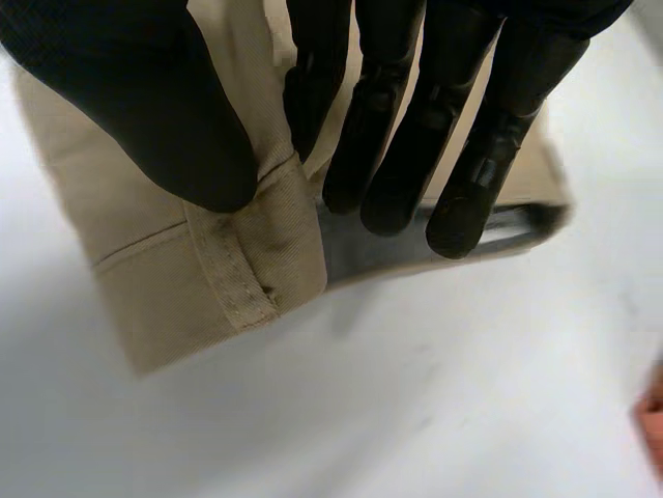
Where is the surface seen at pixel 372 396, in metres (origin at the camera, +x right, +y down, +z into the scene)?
(0.020, 0.067, 0.180)

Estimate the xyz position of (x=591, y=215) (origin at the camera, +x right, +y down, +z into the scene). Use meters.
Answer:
(0.205, -0.024, 0.315)

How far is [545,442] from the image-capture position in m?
0.215

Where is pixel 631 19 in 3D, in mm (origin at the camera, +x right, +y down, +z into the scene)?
(409, -305, 546)

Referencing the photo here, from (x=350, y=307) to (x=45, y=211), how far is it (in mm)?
129

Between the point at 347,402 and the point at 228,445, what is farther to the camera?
the point at 347,402

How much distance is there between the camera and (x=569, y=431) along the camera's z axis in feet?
0.740

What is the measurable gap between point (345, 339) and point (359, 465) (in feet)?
0.168

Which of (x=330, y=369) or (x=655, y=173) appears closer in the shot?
(x=330, y=369)

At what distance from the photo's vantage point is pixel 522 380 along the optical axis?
0.733 ft

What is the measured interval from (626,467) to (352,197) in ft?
0.793

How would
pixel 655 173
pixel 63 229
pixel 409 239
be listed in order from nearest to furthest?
pixel 63 229
pixel 409 239
pixel 655 173

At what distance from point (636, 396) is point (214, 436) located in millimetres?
269

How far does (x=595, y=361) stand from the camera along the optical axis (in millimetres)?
257

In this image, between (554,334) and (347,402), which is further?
(554,334)

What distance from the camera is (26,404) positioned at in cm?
12.7

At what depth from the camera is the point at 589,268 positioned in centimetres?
28.9

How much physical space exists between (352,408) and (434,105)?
12.6 centimetres

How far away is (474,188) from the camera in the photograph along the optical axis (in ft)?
0.358

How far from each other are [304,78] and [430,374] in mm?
146

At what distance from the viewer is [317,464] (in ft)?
0.525

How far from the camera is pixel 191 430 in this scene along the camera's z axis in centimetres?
14.5

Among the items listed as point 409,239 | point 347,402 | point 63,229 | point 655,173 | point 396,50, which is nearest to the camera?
point 396,50
